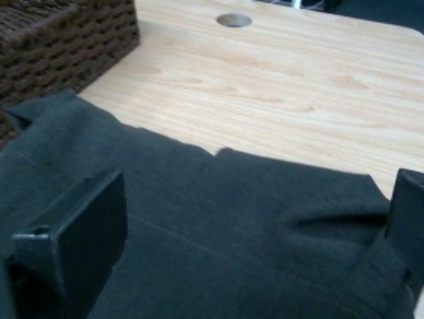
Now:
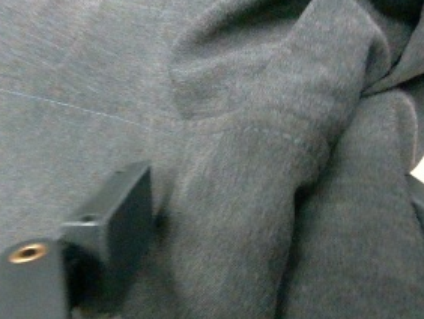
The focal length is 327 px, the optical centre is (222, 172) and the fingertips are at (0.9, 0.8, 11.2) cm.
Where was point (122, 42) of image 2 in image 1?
[222, 198]
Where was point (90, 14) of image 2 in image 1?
[198, 169]
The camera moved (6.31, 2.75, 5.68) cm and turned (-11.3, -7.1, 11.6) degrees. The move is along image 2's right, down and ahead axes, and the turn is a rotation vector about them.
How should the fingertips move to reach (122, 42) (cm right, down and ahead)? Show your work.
Match in image 1: (222, 198)
Lens distortion: small
Corrected for the turn = (222, 198) rotated by (11.3, 7.1, -11.6) degrees = (261, 129)
Disparity in x = 261 - 122 = 139 px
Pixels from centre = 261 - 222 = 39 px
Depth = (focal length * move right - pixels from centre * move ahead) / disparity = (327 * 6.31 - 39 * 5.68) / 139 = (2063.37 - 221.52) / 139 = 1841.85 / 139 = 13.3 cm
Right of the camera = (x - centre x) * depth / focal length = (122 - 222) * 13.3 / 327 = -4.1 cm
Down from the camera = (y - centre y) * depth / focal length = (42 - 172) * 13.3 / 327 = -5.3 cm
From the fingertips = (right, down, depth) - fingertips = (-4.1, -5.3, 13.3) - (0.9, 0.8, 11.2) = (-5.0, -6.1, 2.1) cm
Between the fingers? no
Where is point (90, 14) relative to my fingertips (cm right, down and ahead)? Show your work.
Match in image 1: (198, 169)
Lens distortion: small
Corrected for the turn = (198, 169) rotated by (11.3, 7.1, -11.6) degrees = (232, 105)
Disparity in x = 232 - 90 = 142 px
Pixels from centre = 232 - 222 = 10 px
Depth = (focal length * move right - pixels from centre * move ahead) / disparity = (327 * 6.31 - 10 * 5.68) / 142 = (2063.37 - 56.8) / 142 = 2006.57 / 142 = 14.1 cm
Right of the camera = (x - centre x) * depth / focal length = (90 - 222) * 14.1 / 327 = -5.7 cm
Down from the camera = (y - centre y) * depth / focal length = (14 - 172) * 14.1 / 327 = -6.8 cm
From the fingertips = (right, down, depth) - fingertips = (-5.7, -6.8, 14.1) - (0.9, 0.8, 11.2) = (-6.6, -7.6, 2.9) cm
Between the fingers? no
